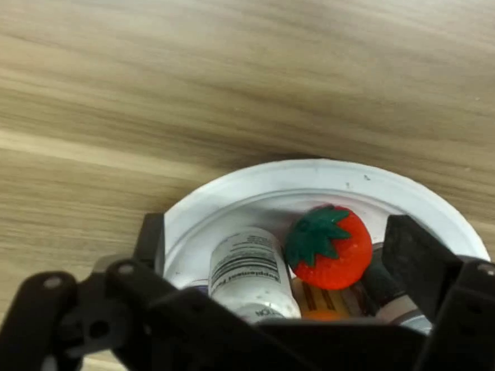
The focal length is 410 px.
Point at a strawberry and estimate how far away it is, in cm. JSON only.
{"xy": [329, 249], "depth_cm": 20.4}
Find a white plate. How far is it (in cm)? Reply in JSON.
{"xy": [262, 195], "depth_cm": 22.9}
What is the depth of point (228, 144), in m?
0.232
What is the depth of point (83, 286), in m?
0.114
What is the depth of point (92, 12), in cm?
21.2
